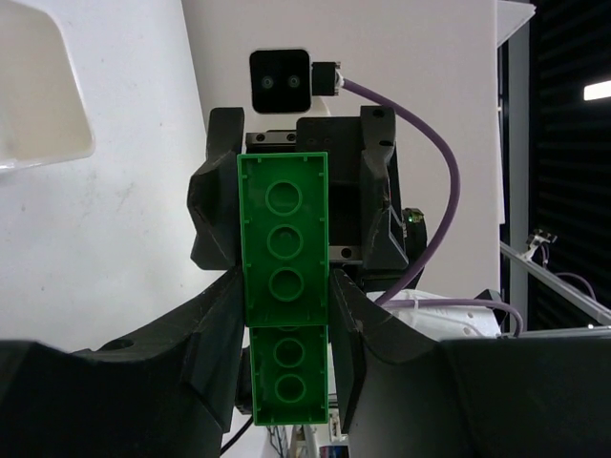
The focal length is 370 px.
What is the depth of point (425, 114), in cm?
69.8
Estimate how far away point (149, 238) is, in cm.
45.4
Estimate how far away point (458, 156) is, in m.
0.716
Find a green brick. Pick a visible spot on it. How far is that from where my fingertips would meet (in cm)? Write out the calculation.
Where the fingertips would meet: pixel (292, 275), depth: about 14.9 cm
Green brick: pixel (283, 186), depth: about 14.1 cm
Ahead = object depth - fingertip depth = 14.1 - 14.9 = -0.8 cm
Right of the fingertips: about -0.3 cm
Down from the fingertips: about -3.4 cm
Straight-line distance = sqrt(ahead^2 + right^2 + down^2) = sqrt((-0.8)^2 + (-0.3)^2 + (-3.4)^2) = 3.5 cm
